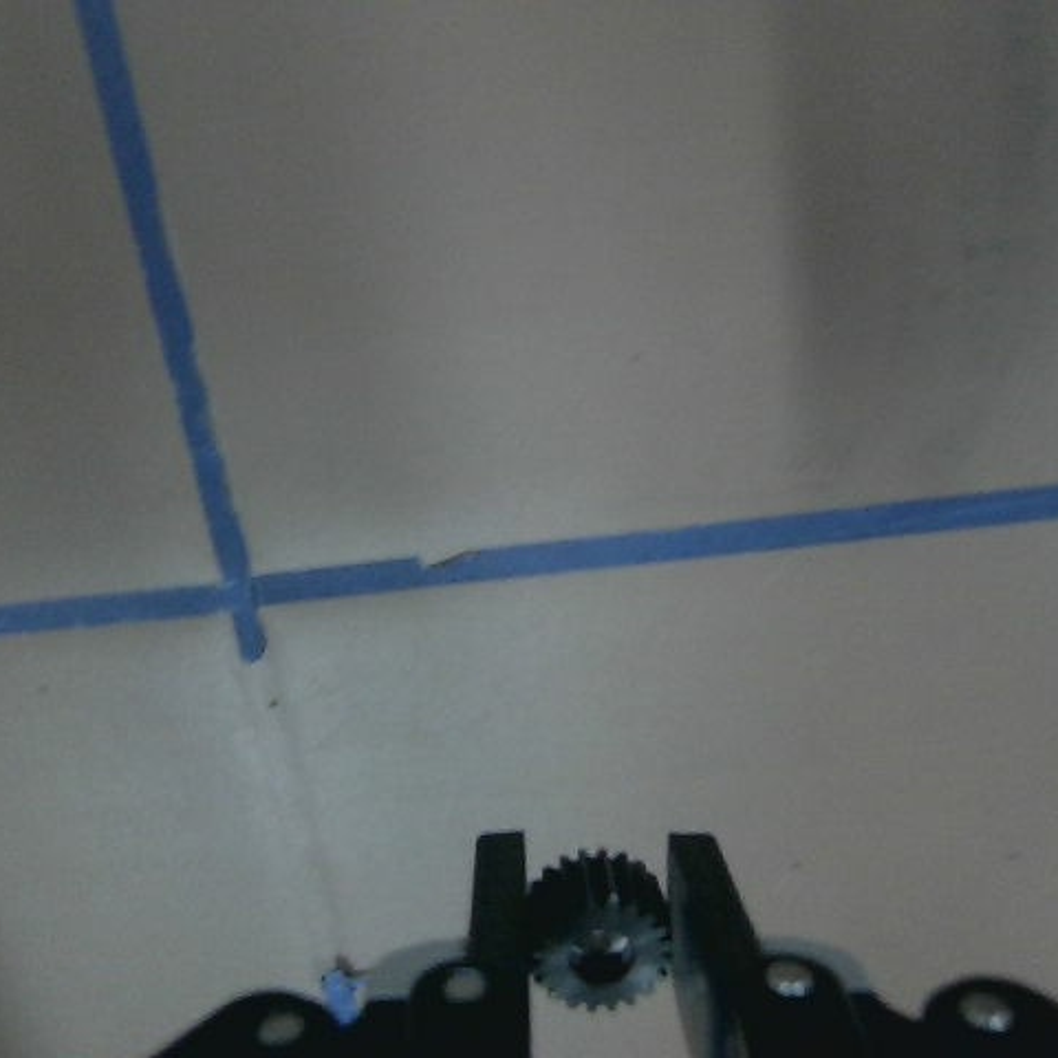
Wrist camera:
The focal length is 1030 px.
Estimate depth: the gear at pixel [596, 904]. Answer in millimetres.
137 millimetres

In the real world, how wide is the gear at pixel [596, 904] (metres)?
0.018 metres

